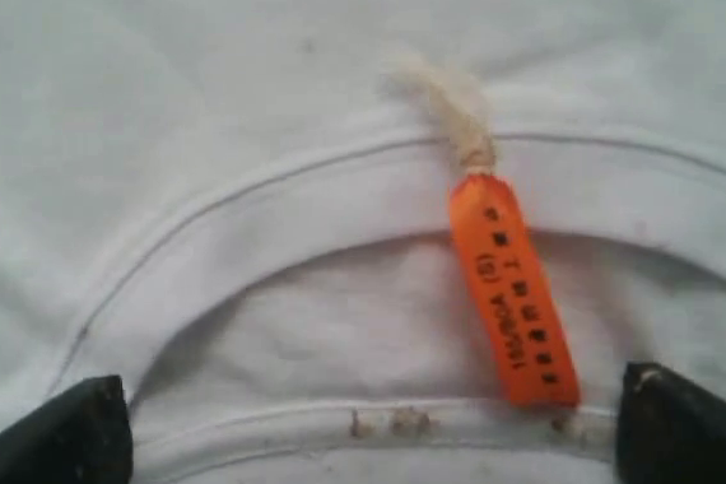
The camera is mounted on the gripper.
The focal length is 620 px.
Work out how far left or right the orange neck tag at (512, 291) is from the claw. right 2.4 cm
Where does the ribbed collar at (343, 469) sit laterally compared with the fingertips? left 0.6 cm
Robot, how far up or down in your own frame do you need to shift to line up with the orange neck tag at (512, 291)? up 2.6 cm
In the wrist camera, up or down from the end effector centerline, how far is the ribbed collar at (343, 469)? down 1.4 cm
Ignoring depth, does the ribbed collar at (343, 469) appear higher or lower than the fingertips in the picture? lower
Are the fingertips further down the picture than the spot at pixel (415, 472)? no
